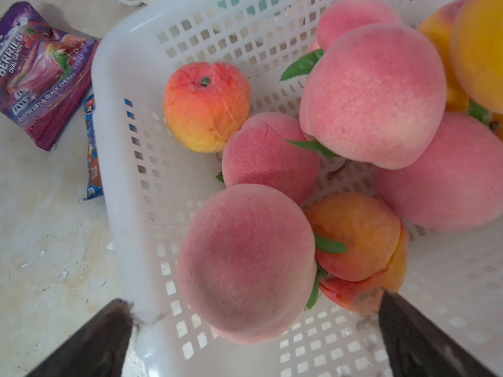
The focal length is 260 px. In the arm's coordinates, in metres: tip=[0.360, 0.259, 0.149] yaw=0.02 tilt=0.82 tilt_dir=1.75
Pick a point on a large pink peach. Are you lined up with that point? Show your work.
Large pink peach: at (245, 260)
Going straight down, the gripper lands at: (265, 303)
Error right in the picture ≈ -0.008 m
Error up in the picture ≈ 0.017 m
Picture right, in the arm's axes = (cos(yaw), sin(yaw)) = (cos(0.02), sin(0.02)) = (1.000, 0.020)
Picture up, in the arm's axes = (-sin(yaw), cos(yaw)) = (-0.020, 1.000)
Move = error right × picture right + error up × picture up = -0.008 × (1.000, 0.020) + 0.017 × (-0.020, 1.000) = (-0.008, 0.017) m
Goal = tip + move = (0.360, 0.259) + (-0.008, 0.017) = (0.352, 0.276) m
Length of the move = √((-0.008)² + 0.017²) = 0.019 m
Lined up (within 0.02 m)? 0.019 < 0.02, so yes
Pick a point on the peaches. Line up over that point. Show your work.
Peaches: at (374, 95)
Going straight down, the gripper lands at: (265, 303)
Error right in the picture ≈ 0.057 m
Error up in the picture ≈ 0.089 m
Picture right, in the arm's axes = (cos(yaw), sin(yaw)) = (cos(0.02), sin(0.02)) = (1.000, 0.020)
Picture up, in the arm's axes = (-sin(yaw), cos(yaw)) = (-0.020, 1.000)
Move = error right × picture right + error up × picture up = 0.057 × (1.000, 0.020) + 0.089 × (-0.020, 1.000) = (0.055, 0.090) m
Goal = tip + move = (0.360, 0.259) + (0.055, 0.090) = (0.415, 0.349) m
Length of the move = √(0.055² + 0.090²) = 0.105 m
Already lined up (within 0.02 m)? 0.105 ≥ 0.02, so no
